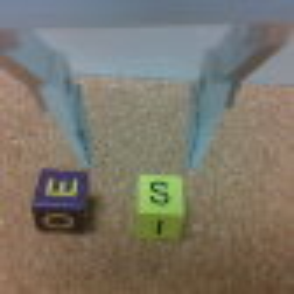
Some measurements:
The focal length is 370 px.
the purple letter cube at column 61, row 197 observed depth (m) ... 0.259
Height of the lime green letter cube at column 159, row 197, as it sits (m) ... 0.035
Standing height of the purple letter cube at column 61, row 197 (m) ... 0.035
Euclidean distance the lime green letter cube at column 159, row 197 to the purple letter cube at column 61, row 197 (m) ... 0.070
